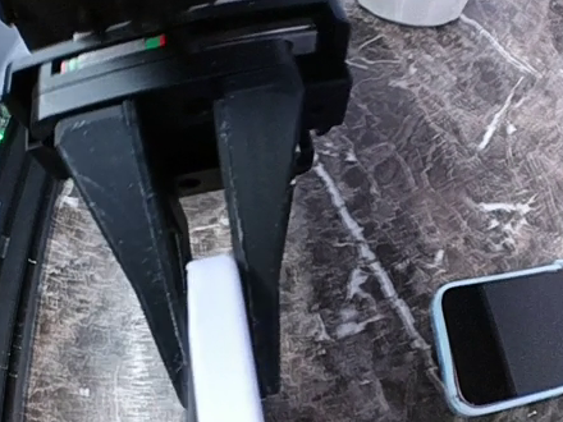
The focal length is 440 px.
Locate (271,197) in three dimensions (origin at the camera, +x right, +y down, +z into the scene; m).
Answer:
(-0.002, -0.003, 0.100)

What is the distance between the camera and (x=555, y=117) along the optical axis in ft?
1.063

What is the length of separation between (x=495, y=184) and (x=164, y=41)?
25.7 centimetres

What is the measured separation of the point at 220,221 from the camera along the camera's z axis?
0.920 feet

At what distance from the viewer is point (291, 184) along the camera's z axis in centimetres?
10.3

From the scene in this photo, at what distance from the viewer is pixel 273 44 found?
10.7 cm

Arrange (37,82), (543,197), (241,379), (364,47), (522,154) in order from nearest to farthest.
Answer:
(241,379)
(37,82)
(543,197)
(522,154)
(364,47)

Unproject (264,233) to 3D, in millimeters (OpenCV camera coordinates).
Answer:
(-4, 5, 99)

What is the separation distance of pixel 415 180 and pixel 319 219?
7.4 centimetres

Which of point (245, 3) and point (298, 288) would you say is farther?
point (298, 288)

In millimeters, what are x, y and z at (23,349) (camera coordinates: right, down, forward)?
(-161, 87, 232)

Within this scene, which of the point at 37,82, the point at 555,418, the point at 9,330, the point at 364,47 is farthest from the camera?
the point at 364,47

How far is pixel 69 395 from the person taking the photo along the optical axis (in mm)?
216

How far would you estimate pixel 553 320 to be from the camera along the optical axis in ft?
0.710

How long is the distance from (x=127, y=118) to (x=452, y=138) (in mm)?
272

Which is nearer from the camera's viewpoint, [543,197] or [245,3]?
[245,3]

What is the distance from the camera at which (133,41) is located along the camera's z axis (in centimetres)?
10.7

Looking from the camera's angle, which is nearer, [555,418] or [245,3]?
[245,3]

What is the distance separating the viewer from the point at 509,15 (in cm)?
41.9

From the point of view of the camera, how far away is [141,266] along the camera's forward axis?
9.7 centimetres

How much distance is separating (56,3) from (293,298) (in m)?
0.208

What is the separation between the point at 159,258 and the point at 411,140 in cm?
25.7

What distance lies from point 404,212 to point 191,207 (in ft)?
0.461
